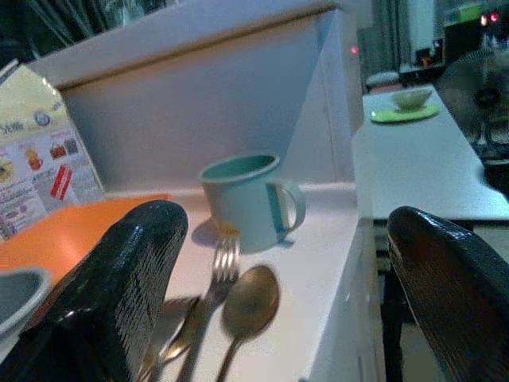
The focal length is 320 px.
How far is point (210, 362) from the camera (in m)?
0.20
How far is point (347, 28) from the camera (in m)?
0.32
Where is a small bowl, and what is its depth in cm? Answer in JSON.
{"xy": [413, 97], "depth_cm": 108.0}
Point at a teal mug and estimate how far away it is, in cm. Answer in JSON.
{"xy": [248, 198], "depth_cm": 29.3}
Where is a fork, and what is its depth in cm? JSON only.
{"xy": [215, 278], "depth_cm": 28.3}
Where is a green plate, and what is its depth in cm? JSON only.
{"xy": [405, 114], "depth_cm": 101.3}
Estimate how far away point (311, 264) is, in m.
0.28
